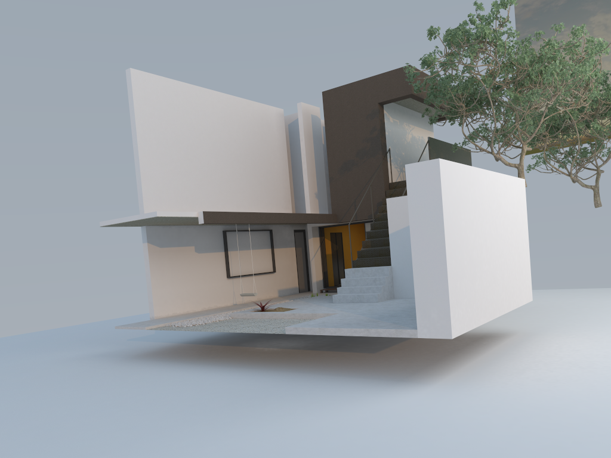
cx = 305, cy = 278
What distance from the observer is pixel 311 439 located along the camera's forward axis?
5444 millimetres

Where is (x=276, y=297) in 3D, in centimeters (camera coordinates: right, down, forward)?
(-87, 56, 1587)

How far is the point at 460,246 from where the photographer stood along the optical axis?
728cm

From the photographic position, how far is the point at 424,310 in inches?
280

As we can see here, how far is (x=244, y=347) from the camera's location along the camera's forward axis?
1141cm

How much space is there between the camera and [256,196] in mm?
15318

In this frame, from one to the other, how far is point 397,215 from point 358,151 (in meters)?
3.60

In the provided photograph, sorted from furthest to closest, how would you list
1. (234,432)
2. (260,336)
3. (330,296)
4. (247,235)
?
(247,235) → (330,296) → (260,336) → (234,432)

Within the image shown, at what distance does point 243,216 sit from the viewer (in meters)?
12.0

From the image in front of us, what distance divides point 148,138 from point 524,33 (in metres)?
18.6

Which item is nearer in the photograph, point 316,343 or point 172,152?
point 316,343

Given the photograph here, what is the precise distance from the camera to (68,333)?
1703 centimetres

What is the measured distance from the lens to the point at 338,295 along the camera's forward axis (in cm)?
1185

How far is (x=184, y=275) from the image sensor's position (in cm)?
1308

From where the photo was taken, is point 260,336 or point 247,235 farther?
point 247,235

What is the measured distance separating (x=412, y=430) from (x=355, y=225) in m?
13.1

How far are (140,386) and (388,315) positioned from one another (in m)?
4.27

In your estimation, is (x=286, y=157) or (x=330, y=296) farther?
(x=286, y=157)

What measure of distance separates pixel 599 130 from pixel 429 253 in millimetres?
12163

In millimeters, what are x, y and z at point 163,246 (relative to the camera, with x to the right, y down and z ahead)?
(-3401, -769, 12588)

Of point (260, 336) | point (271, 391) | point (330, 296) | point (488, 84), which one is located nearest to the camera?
point (271, 391)

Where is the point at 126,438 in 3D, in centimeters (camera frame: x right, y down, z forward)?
(-204, 181, 599)

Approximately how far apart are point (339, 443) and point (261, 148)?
38.7ft
